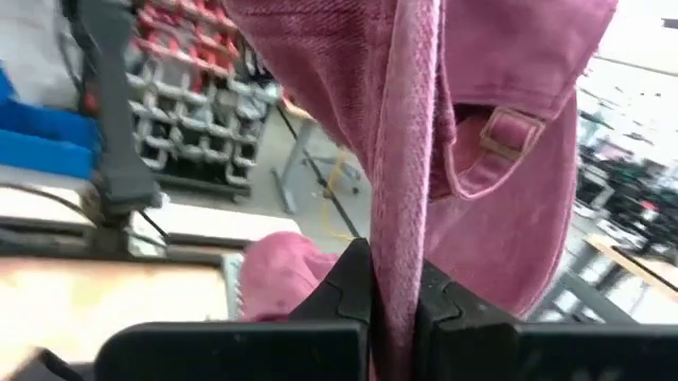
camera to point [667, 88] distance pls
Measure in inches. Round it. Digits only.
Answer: 136
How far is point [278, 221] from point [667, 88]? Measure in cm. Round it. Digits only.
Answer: 451
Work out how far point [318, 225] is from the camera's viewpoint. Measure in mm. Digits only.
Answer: 2598
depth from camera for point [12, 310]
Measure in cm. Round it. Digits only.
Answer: 43
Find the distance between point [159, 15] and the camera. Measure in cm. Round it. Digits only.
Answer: 183
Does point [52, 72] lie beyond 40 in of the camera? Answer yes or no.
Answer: yes
